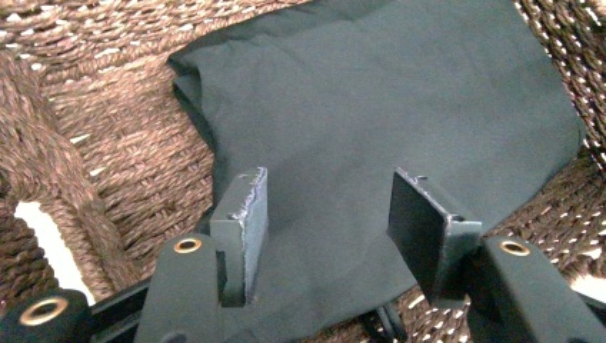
quick check: the spot at x=332, y=200 or the spot at x=429, y=92 closer to cam? Use a full sentence. Answer: Depth-wise, of the spot at x=332, y=200 and the spot at x=429, y=92, the nearer is the spot at x=332, y=200.
Distance, the spot at x=429, y=92 to the spot at x=379, y=222? Use a full sentence. Answer: The 3D distance between the spot at x=429, y=92 and the spot at x=379, y=222 comes to 10.2 cm.
Which is the closer of the two, the spot at x=7, y=229 or the spot at x=250, y=46? Use a full sentence. Answer: In the comparison between the spot at x=7, y=229 and the spot at x=250, y=46, the closer to the camera is the spot at x=7, y=229.
If I'm looking through this camera, how far away is the spot at x=316, y=246? Use a full sentence. Answer: Relative to the camera, the spot at x=316, y=246 sits at a depth of 16.4 cm.
Estimate the camera's range to the spot at x=379, y=222. Use a full sentence. Answer: From where the picture was taken, the spot at x=379, y=222 is about 18.0 cm away.
